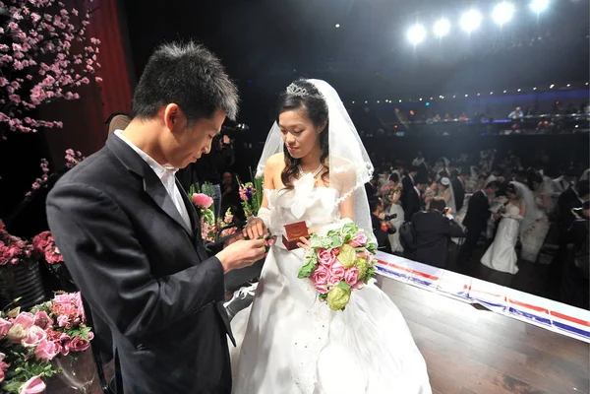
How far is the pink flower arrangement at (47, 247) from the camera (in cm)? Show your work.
Endpoints: (40, 232), (55, 264)
True span ≈ 28.4 cm
Span in pixels = sqrt((55 - 40)^2 + (264 - 232)^2) = 35 px
Focal length ≈ 310 px
Depth = focal length * true span / span in pixels = 310 * 28.4 / 35 = 251.5 cm
